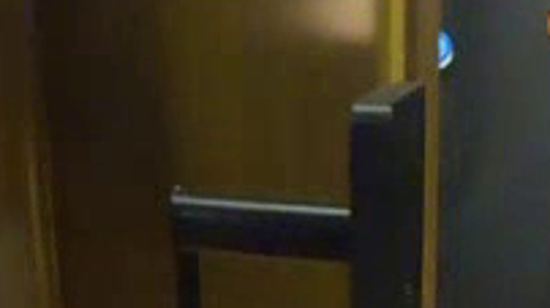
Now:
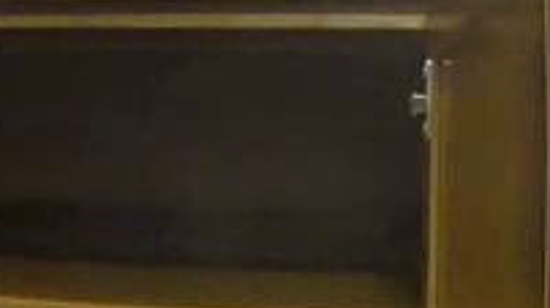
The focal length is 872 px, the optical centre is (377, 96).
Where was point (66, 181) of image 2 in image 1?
out of view
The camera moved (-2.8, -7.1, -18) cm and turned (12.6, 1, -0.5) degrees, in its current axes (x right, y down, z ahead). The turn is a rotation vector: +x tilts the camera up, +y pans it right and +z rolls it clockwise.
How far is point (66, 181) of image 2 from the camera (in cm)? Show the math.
Match in image 1: out of view, so can't triangulate
Depth ~ 81.3 cm
